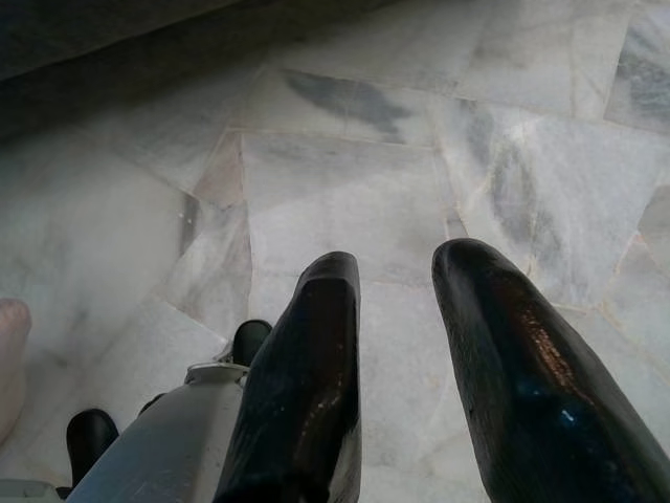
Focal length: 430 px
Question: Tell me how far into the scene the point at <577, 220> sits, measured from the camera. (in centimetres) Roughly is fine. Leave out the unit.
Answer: 73

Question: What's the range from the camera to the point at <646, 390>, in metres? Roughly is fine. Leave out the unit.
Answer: 0.69

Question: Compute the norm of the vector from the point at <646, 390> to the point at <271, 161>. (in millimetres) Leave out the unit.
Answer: 725

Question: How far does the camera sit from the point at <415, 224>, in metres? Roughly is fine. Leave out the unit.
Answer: 0.70

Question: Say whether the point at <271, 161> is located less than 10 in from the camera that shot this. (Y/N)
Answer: N

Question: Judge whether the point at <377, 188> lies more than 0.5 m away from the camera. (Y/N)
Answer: Y

